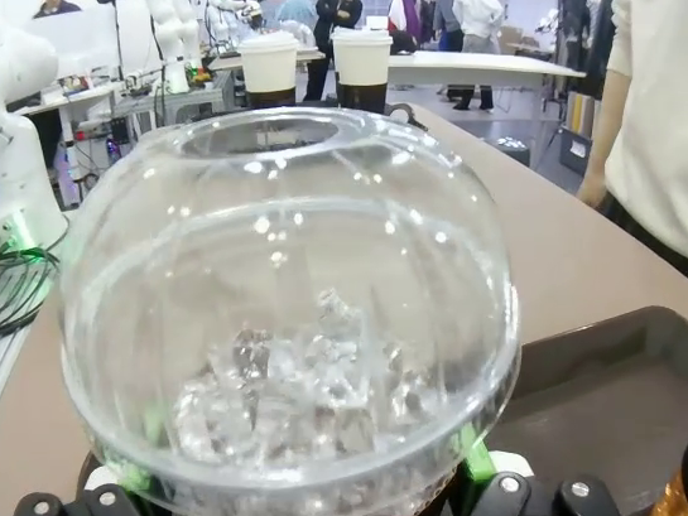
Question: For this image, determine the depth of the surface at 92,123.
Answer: 270.3 centimeters

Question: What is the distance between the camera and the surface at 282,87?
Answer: 64.7 centimeters

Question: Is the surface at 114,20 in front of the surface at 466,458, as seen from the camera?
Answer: No

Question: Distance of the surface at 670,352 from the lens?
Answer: 25.8 centimeters

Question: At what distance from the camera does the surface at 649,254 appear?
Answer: 39.4 centimeters

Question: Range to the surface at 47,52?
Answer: 66.1 centimeters

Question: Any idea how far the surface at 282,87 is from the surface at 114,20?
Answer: 219.2 centimeters

